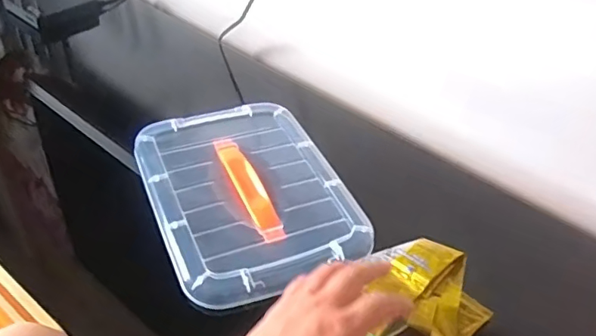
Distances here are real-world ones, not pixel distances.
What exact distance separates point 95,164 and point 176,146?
109.0 cm

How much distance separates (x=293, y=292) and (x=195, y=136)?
0.297 metres

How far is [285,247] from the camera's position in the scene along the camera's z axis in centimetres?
52.6

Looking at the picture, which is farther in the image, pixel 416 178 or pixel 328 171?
pixel 416 178

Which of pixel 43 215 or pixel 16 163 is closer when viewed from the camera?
pixel 16 163

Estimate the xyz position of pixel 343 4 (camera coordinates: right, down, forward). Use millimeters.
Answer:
(61, -222, 713)

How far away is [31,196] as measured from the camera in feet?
6.869

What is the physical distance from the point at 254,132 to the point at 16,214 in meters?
1.767

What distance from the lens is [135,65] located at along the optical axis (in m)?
1.196

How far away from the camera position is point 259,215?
1.804 feet

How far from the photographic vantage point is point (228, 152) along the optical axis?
62.3 cm

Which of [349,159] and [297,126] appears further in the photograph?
[349,159]

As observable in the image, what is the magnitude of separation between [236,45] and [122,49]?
0.422 m

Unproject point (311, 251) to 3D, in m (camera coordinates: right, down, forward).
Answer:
(0.013, 0.083, 0.522)

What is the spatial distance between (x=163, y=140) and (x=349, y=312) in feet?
1.147

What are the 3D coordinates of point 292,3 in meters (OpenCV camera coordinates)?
(-0.008, -0.229, 0.729)

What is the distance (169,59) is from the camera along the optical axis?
1.159m

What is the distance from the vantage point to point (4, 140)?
1.858 metres

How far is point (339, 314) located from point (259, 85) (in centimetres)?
56.4

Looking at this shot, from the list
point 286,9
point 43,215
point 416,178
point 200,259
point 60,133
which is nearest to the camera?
point 200,259

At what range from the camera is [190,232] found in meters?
0.524

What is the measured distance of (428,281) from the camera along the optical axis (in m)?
0.490

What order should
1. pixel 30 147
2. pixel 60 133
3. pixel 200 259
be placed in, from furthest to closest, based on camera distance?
pixel 30 147 > pixel 60 133 > pixel 200 259
